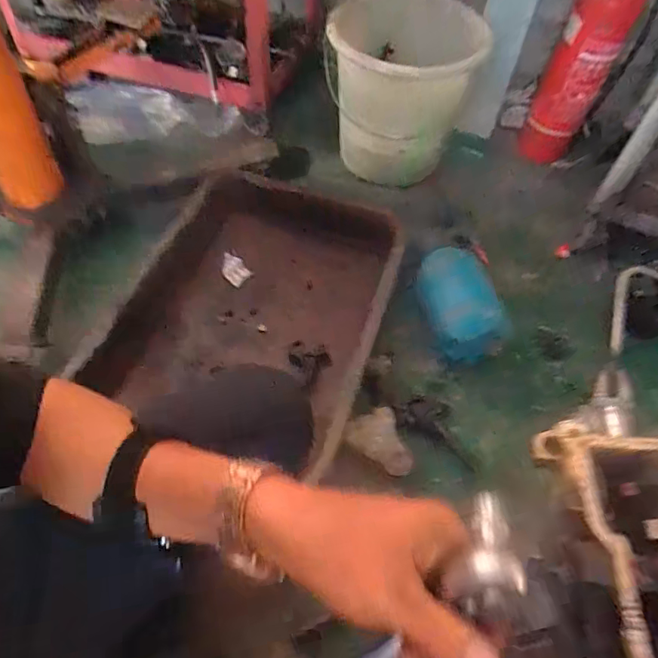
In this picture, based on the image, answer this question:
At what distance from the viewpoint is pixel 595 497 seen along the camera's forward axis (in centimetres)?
27.3

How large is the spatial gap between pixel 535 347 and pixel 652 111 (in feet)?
1.477

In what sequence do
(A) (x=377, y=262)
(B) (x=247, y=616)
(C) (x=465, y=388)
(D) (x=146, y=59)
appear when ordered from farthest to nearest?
1. (D) (x=146, y=59)
2. (A) (x=377, y=262)
3. (C) (x=465, y=388)
4. (B) (x=247, y=616)

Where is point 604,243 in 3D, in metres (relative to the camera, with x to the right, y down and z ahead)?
(0.582, -0.178, 1.061)

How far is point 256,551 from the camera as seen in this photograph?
260 millimetres

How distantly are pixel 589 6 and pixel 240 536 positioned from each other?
1238 mm

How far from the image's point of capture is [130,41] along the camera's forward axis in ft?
3.558

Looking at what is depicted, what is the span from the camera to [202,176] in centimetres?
112.4

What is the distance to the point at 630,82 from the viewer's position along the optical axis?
1.203m

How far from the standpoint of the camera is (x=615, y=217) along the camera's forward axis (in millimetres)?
1055

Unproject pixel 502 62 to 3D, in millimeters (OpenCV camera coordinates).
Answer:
(411, -629, 1207)

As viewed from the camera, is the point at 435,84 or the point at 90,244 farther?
the point at 90,244

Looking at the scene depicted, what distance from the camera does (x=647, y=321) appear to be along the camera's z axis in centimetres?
95.6

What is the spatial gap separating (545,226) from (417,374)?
49.2 cm

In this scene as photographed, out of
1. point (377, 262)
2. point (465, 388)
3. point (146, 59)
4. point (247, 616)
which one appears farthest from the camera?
point (146, 59)

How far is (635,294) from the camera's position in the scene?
3.158 ft

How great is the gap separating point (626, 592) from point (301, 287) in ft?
2.828

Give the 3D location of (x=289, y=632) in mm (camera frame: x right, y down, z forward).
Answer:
(-54, 408, 642)

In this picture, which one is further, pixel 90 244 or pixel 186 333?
pixel 90 244

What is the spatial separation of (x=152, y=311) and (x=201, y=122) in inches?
21.58

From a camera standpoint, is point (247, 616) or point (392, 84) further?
point (392, 84)

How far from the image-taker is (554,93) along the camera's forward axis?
44.34 inches

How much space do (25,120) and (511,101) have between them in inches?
42.69
